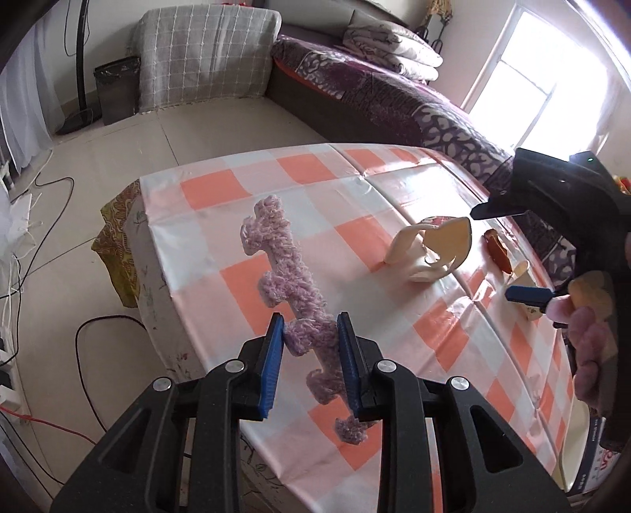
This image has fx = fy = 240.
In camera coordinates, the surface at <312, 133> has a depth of 0.916 metres.
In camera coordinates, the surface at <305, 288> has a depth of 0.126 metres.
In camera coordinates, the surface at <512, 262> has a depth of 0.308 metres.
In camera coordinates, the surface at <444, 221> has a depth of 0.175 metres.
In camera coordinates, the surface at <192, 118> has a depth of 0.781 metres.
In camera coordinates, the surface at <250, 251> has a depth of 0.139 metres.
